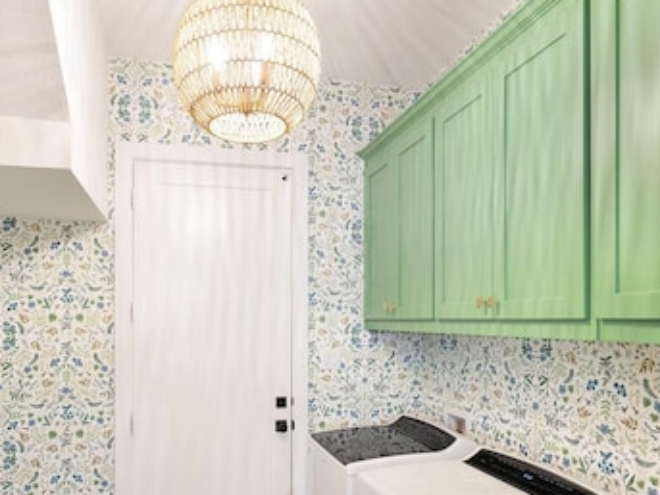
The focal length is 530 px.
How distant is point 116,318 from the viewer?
254 cm

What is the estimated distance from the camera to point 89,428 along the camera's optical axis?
245 centimetres

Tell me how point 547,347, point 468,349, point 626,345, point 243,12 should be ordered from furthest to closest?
point 468,349, point 547,347, point 626,345, point 243,12

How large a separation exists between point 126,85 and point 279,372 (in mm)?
1663

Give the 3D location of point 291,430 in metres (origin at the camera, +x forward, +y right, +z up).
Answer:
(2.73, -0.21, -0.99)

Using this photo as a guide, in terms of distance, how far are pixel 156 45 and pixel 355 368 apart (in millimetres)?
1917

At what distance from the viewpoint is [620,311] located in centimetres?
127

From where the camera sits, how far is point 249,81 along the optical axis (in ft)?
4.26

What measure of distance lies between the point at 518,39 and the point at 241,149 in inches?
59.9

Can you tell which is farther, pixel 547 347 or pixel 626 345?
pixel 547 347

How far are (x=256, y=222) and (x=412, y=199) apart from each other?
34.3 inches

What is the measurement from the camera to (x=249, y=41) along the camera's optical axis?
4.24 ft

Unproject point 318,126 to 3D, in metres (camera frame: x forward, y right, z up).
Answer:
(2.96, -0.08, 0.64)

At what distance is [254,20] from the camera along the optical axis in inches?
51.1

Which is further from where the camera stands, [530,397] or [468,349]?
[468,349]

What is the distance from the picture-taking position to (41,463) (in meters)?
2.36

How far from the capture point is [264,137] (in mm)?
1559

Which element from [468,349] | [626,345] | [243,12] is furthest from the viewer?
[468,349]

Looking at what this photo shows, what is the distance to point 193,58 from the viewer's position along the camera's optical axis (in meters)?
1.33

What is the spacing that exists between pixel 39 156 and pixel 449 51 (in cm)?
195

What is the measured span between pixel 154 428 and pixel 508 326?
1.82 meters

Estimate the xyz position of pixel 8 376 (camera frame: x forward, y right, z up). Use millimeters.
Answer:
(2364, -1555, -623)

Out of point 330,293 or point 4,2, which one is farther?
point 330,293
